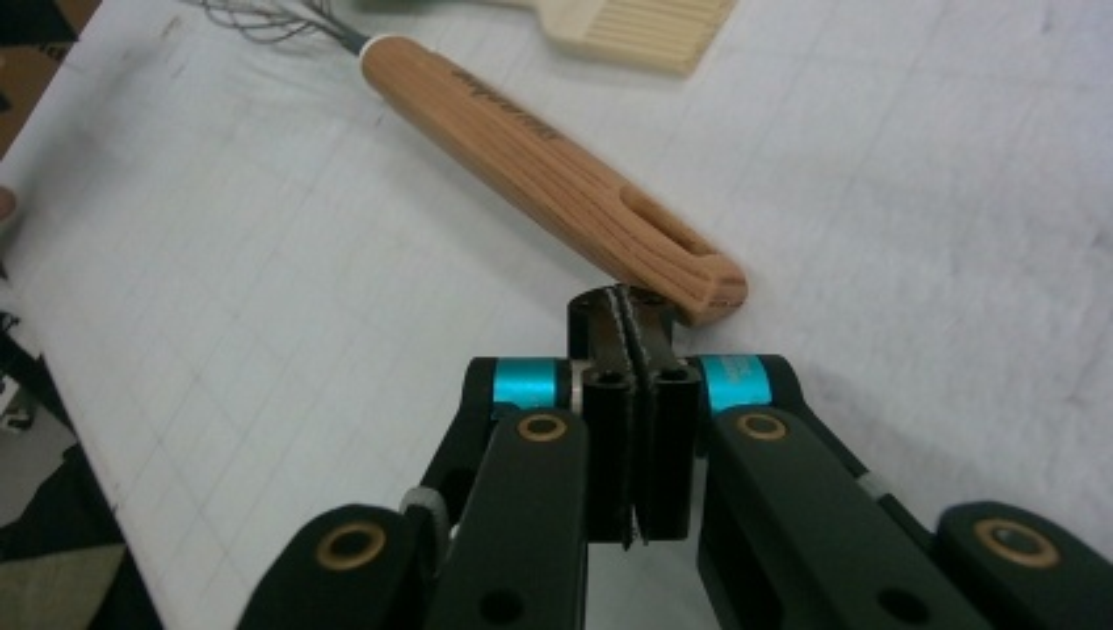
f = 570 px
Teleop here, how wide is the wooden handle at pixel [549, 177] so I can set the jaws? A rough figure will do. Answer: 2 cm.
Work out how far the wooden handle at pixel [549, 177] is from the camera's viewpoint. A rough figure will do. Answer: 12 cm.
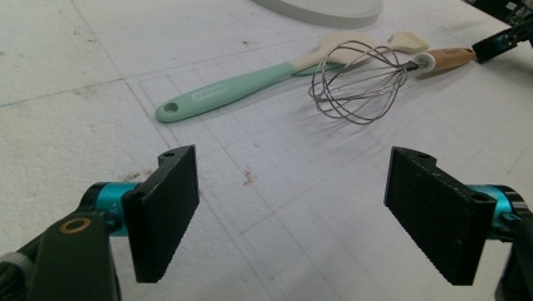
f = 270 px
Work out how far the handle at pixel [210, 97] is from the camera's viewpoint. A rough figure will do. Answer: 17 cm.
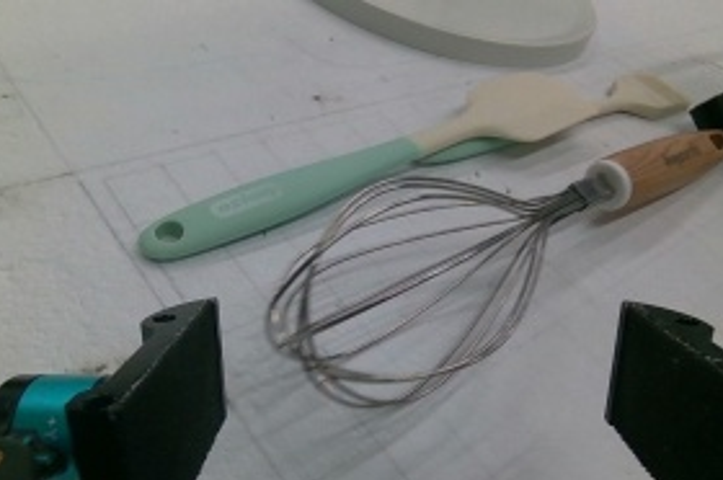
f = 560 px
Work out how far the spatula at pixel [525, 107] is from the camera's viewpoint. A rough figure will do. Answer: 24 cm.
